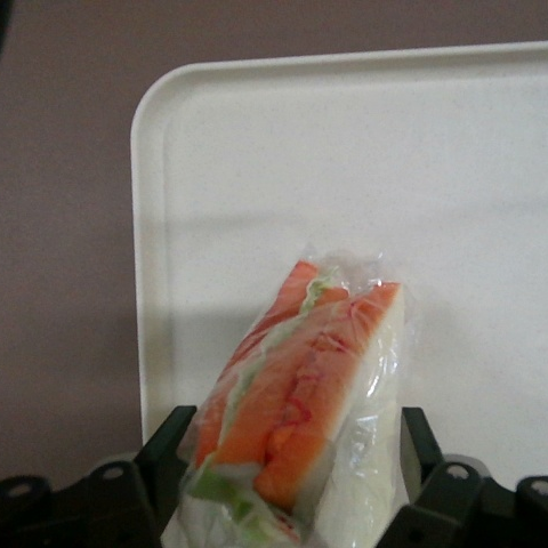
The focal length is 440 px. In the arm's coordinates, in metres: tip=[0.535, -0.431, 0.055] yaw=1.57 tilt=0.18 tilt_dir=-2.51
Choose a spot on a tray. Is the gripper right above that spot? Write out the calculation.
Tray: at (518, 177)
Spot straight below the gripper: (302, 421)
Gap right in the image ≈ 0.092 m
Gap up in the image ≈ 0.097 m
Image right, in the arm's axes = (cos(yaw), sin(yaw)) = (cos(1.57), sin(1.57)) = (0.001, 1.000)
Image up, in the arm's axes = (-sin(yaw), cos(yaw)) = (-1.000, 0.001)
Move = gap right × image right + gap up × image up = 0.092 × (0.001, 1.000) + 0.097 × (-1.000, 0.001) = (-0.097, 0.092) m
New position = tip + move = (0.535, -0.431) + (-0.097, 0.092) = (0.438, -0.339) m
Length of the move = √((-0.097)² + 0.092²) = 0.134 m
Lined up (within 0.02 m)? 0.134 ≥ 0.02, so no
